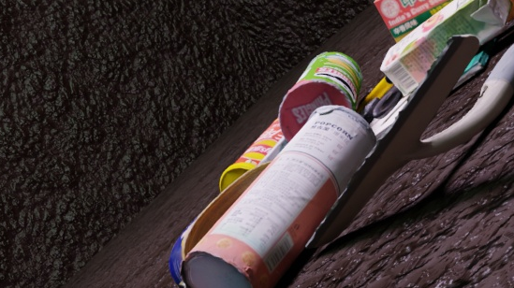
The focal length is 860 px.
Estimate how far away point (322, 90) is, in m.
0.874
